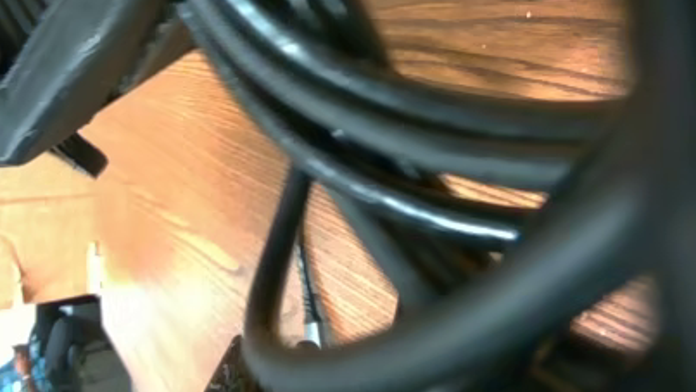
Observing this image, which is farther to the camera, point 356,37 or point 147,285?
point 147,285

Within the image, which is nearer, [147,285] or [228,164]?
[228,164]

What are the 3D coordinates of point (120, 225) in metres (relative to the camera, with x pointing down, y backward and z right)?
(0.036, -0.652, -0.274)

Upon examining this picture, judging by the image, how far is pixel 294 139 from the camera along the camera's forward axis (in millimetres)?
72

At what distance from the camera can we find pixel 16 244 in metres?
0.726

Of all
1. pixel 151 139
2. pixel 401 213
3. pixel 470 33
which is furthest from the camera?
pixel 151 139

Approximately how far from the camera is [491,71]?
0.195m

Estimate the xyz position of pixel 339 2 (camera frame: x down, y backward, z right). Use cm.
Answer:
(-2.3, -6.6, -0.1)

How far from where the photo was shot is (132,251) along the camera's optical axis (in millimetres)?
618

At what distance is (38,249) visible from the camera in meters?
0.744

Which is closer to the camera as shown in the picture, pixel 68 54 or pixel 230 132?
pixel 68 54

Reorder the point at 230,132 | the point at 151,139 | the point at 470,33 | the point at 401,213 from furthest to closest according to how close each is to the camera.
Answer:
the point at 151,139 → the point at 230,132 → the point at 470,33 → the point at 401,213

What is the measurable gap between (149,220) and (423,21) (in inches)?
16.21

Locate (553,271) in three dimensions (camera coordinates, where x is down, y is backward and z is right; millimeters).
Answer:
(7, -52, 18)

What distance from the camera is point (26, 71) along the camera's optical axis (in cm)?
8.1

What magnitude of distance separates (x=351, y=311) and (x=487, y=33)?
0.490 ft

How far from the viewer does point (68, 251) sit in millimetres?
767

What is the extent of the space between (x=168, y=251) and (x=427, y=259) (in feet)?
1.563

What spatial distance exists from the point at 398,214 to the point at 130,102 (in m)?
0.553

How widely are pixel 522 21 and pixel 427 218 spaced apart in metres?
0.140

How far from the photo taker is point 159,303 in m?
0.550

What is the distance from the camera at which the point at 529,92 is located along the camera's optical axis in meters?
0.185

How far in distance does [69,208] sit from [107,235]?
0.094 meters
